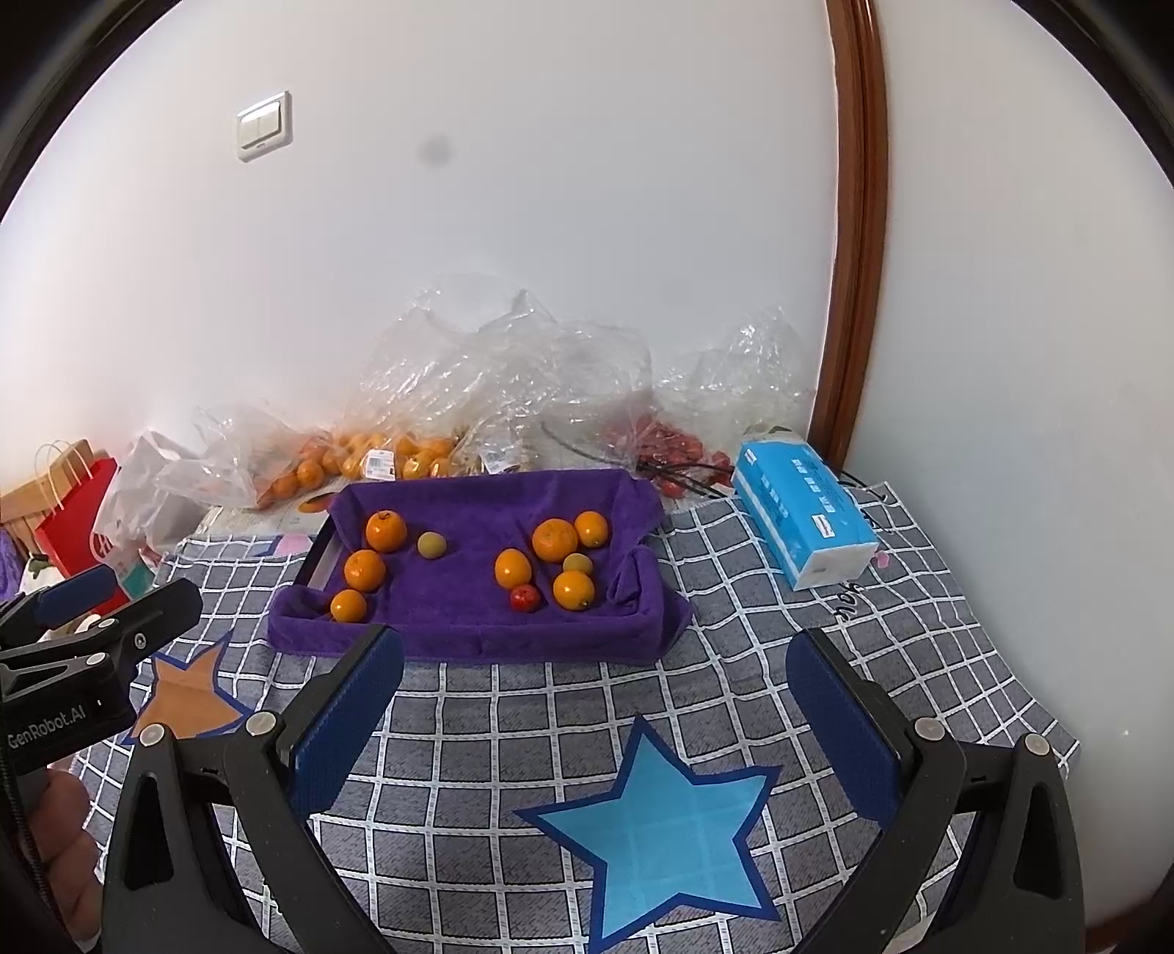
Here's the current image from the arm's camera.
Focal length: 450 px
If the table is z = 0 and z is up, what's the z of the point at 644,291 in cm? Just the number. 19
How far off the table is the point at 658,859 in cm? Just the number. 0
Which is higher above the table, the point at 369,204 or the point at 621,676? point at 369,204
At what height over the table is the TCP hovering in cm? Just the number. 19
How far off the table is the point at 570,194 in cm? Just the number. 32
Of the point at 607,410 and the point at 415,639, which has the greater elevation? point at 607,410
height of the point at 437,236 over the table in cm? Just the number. 29
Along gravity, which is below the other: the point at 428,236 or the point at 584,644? point at 584,644
